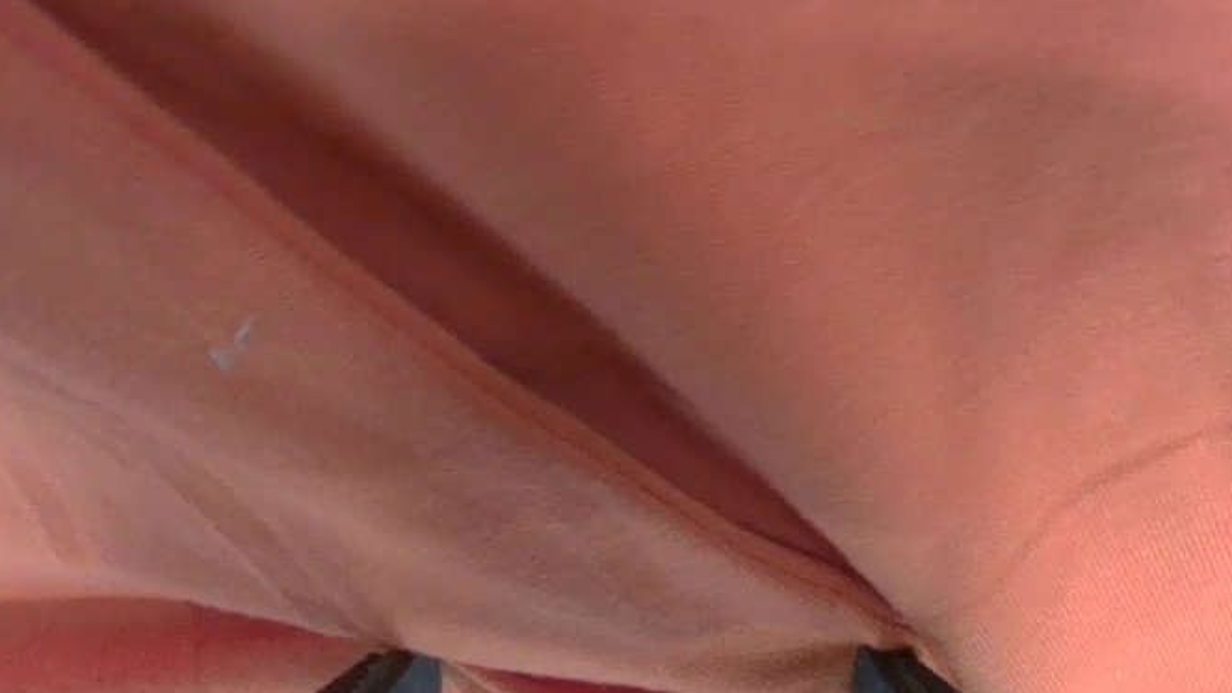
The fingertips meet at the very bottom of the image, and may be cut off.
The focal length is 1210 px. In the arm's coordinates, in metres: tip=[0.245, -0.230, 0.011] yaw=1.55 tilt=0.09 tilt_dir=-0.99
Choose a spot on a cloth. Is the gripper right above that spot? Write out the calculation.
Cloth: pixel (623, 268)
Where the gripper would land: (646, 669)
Error right in the image ≈ -0.002 m
Error up in the image ≈ 0.061 m
Image right, in the arm's axes = (cos(yaw), sin(yaw)) = (cos(1.55), sin(1.55)) = (0.021, 1.000)
Image up, in the arm's axes = (-sin(yaw), cos(yaw)) = (-1.000, 0.021)
Move = error right × image right + error up × image up = -0.002 × (0.021, 1.000) + 0.061 × (-1.000, 0.021) = (-0.061, -0.001) m
Target = tip + move = (0.245, -0.230) + (-0.061, -0.001) = (0.184, -0.231) m
Length of the move = √((-0.061)² + (-0.001)²) = 0.061 m
Lined up (within 0.02 m)? 0.061 ≥ 0.02, so no
